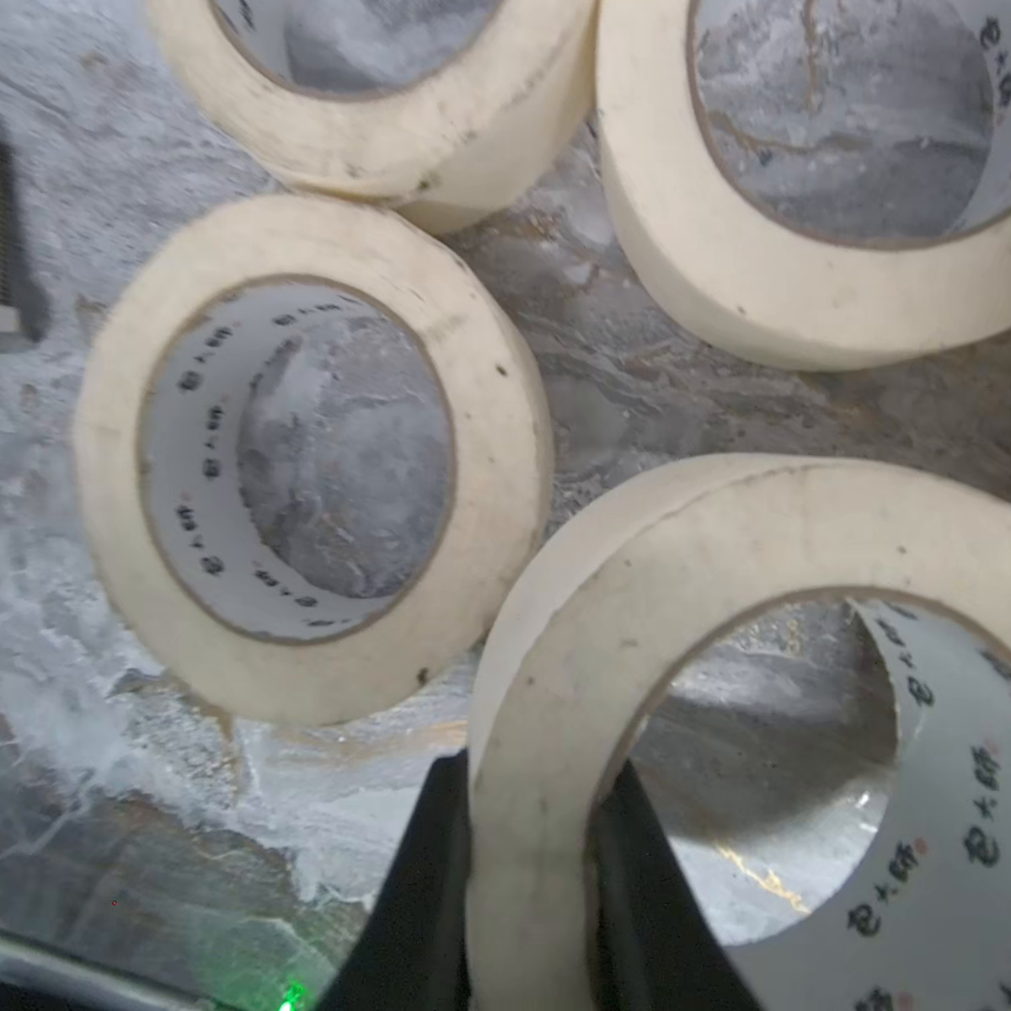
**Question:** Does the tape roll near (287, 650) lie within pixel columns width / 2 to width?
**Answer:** No

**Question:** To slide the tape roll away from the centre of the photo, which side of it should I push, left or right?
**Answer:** Right

